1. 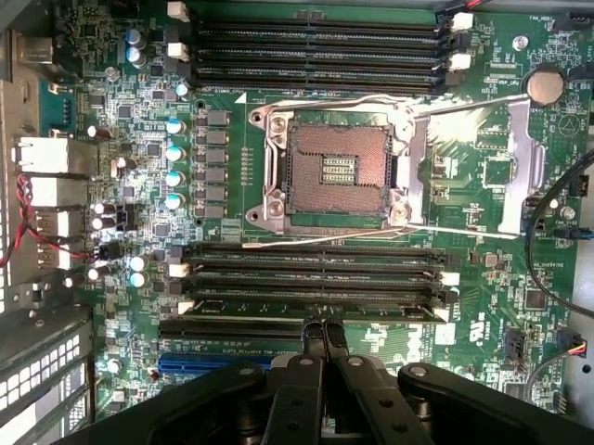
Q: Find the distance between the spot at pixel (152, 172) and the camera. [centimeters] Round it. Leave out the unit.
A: 21
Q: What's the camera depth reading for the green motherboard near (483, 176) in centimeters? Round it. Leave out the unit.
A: 21
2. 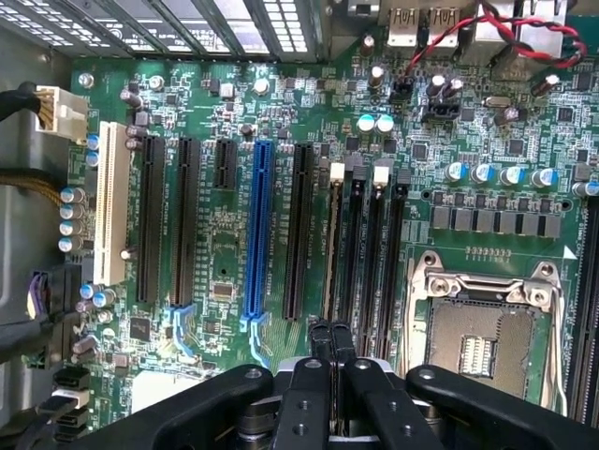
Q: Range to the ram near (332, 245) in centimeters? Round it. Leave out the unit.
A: 19
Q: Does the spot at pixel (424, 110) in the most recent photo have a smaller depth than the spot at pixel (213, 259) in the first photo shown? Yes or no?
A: Yes
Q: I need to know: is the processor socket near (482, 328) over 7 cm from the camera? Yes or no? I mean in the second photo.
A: Yes
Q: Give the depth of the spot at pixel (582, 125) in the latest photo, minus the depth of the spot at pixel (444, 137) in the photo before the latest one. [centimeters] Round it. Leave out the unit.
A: -3
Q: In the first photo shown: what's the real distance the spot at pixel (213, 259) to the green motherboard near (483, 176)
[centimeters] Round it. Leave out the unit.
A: 16
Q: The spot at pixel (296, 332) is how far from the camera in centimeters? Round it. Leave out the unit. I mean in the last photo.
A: 20
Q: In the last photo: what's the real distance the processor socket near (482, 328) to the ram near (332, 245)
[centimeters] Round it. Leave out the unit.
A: 9
